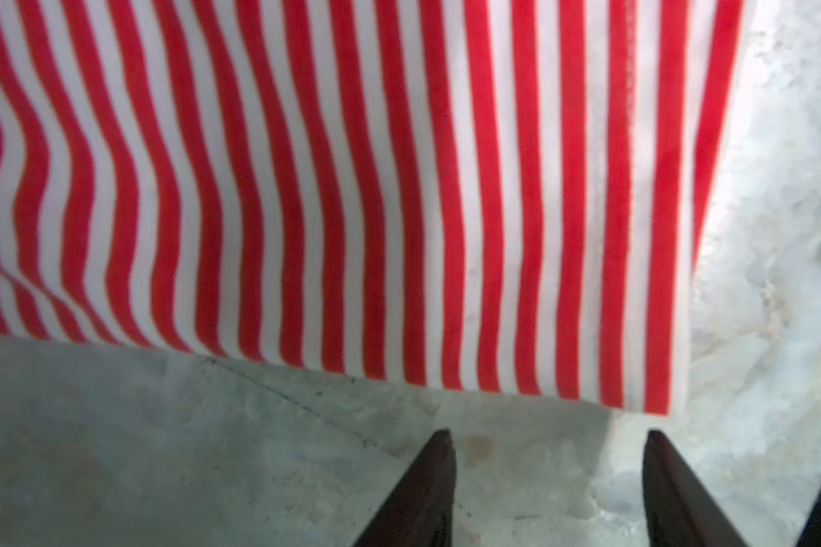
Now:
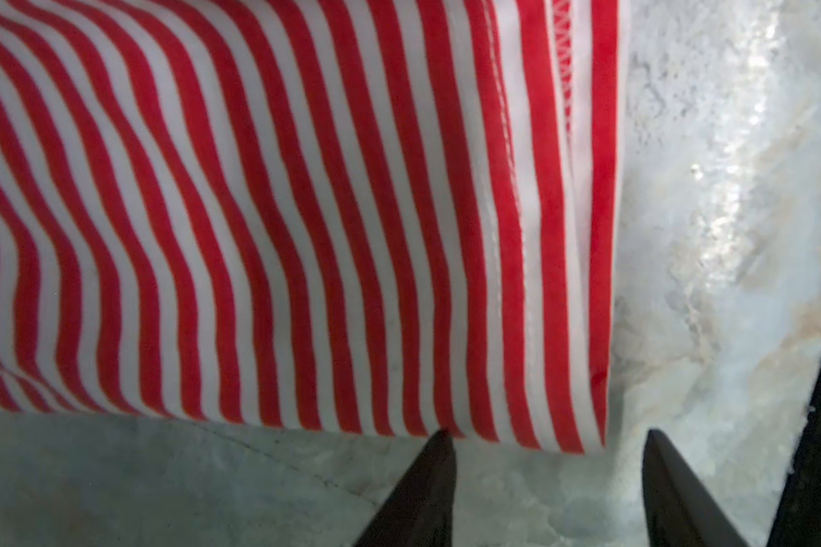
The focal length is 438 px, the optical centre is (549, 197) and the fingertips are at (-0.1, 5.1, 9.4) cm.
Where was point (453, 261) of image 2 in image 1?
[550, 210]
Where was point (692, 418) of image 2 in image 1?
[750, 394]
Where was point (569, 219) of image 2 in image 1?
[685, 174]
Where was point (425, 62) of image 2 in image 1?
[555, 2]
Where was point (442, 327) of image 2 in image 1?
[531, 277]
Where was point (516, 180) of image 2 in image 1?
[633, 130]
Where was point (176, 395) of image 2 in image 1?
[234, 331]
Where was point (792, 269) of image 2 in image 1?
out of view
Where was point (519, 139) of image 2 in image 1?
[643, 90]
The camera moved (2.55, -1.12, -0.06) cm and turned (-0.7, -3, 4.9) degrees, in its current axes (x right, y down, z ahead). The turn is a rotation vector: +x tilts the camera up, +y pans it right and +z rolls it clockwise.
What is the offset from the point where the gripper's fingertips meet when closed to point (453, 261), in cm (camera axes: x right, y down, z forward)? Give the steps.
Match in image 1: (550, 210)
Lens distortion: small
Without the rotation = (550, 210) rotated by (0.7, 3, -4.9) degrees = (574, 204)
Parallax in x = 574 - 453 = 121 px
Pixels from centre = 574 - 549 = 25 px
Depth = (focal length * move right - pixels from centre * move ahead) / parallax = (438 * 2.55 - 25 * (-0.06)) / 121 = (1116.9 - (-1.5)) / 121 = 1118.4 / 121 = 9.2 cm
Right of the camera = (x - centre x) * depth / focal length = (453 - 549) * 9.2 / 438 = -2.0 cm
Down from the camera = (y - centre y) * depth / focal length = (261 - 197) * 9.2 / 438 = 1.3 cm
Offset = (right, down, depth) - fingertips = (-2.0, 1.3, 9.2) - (-0.1, 5.1, 9.4) = (-1.9, -3.8, -0.2) cm
Between the fingers? no
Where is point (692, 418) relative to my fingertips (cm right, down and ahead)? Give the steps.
Match in image 1: (750, 394)
Lens distortion: small
Without the rotation = (750, 394) rotated by (0.7, 3, -4.9) degrees = (794, 374)
Parallax in x = 794 - 692 = 102 px
Pixels from centre = 794 - 549 = 245 px
Depth = (focal length * move right - pixels from centre * move ahead) / parallax = (438 * 2.55 - 245 * (-0.06)) / 102 = (1116.9 - (-14.7)) / 102 = 1131.6 / 102 = 11.1 cm
Right of the camera ~ 3.6 cm
Down from the camera ~ 5.2 cm
Offset = (right, down, depth) - fingertips = (3.6, 5.2, 11.1) - (-0.1, 5.1, 9.4) = (3.7, 0.1, 1.7) cm
Between the fingers? maybe
